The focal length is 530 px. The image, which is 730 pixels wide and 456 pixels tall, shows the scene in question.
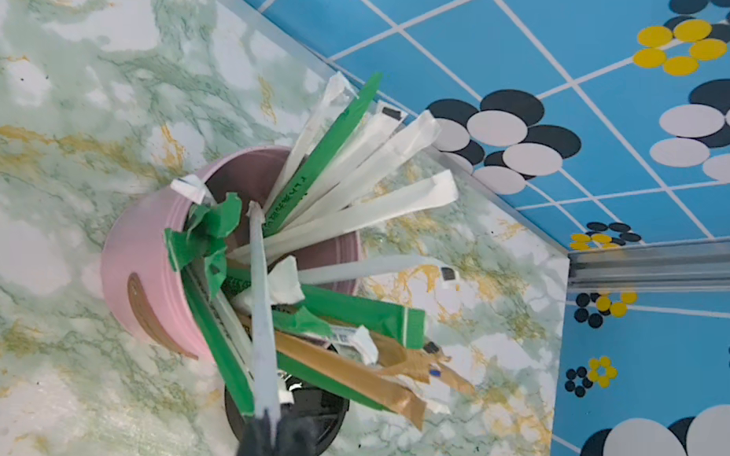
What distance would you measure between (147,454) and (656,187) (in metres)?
0.535

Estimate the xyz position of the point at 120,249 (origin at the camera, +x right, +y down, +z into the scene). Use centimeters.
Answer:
(-14.9, 1.3, 30.5)

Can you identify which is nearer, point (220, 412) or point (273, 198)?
point (273, 198)

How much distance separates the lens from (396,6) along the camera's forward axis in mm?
458

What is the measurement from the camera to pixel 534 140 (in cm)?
58.3

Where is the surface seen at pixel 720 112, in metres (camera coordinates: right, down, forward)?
(0.284, -0.095, 0.501)

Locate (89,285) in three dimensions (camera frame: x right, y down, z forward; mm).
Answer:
(-190, 38, 341)

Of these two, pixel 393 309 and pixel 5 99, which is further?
pixel 5 99

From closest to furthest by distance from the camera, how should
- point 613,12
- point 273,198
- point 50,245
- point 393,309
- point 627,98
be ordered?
1. point 393,309
2. point 273,198
3. point 50,245
4. point 613,12
5. point 627,98

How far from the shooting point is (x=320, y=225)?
292 mm

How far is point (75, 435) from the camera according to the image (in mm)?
330

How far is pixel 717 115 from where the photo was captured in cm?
50.4

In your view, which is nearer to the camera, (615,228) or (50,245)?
(50,245)

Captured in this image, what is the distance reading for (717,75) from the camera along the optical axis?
1.523 ft

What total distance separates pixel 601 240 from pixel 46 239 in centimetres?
63.3

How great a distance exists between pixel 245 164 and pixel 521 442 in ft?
1.552

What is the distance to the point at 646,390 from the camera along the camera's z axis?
2.199 feet

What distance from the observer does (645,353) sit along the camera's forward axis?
0.684 m

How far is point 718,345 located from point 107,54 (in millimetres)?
651

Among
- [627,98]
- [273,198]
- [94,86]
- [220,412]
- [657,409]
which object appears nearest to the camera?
[273,198]

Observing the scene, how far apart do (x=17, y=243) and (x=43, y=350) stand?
6.7 centimetres

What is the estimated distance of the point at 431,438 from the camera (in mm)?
542

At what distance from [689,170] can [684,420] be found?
237mm
